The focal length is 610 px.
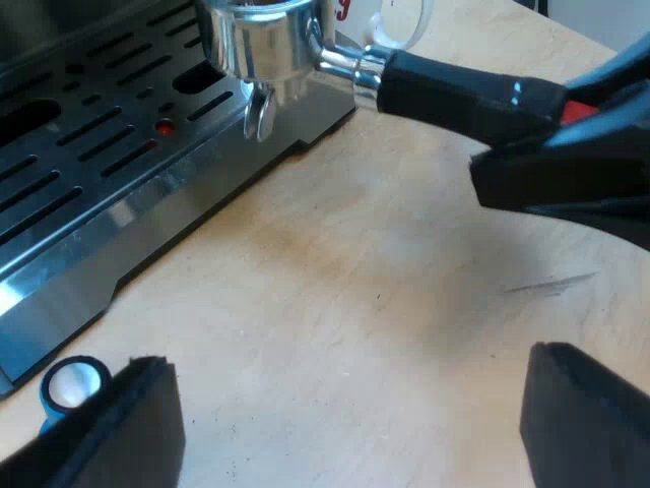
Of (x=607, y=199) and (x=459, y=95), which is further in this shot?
(x=459, y=95)

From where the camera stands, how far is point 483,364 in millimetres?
346

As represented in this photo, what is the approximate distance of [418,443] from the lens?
310 millimetres

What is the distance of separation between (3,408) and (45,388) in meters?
0.081

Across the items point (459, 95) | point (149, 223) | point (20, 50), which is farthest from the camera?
point (20, 50)

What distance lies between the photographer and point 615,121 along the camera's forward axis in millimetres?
201

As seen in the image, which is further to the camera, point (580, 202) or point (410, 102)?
point (410, 102)

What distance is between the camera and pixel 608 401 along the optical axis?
0.297 ft

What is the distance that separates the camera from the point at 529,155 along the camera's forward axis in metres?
0.223

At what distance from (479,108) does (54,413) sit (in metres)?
0.191

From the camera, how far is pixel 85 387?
0.738 ft

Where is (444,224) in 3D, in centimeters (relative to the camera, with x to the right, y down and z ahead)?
(7.4, -2.4, 40.9)

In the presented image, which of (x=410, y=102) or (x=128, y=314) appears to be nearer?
(x=410, y=102)

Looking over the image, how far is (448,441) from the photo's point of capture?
12.34 inches

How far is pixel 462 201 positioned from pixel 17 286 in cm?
28.0

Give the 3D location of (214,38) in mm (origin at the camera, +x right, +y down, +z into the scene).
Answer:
(-48, -89, 250)

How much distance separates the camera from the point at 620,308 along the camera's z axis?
38.8 centimetres

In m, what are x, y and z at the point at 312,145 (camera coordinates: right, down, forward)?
(-0.015, -0.080, 0.434)

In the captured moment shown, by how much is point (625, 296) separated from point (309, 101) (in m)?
0.236

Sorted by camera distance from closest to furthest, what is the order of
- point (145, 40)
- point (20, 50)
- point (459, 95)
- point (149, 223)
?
point (459, 95), point (149, 223), point (20, 50), point (145, 40)

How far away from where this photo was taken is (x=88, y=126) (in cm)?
32.9

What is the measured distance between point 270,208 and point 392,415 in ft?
0.497
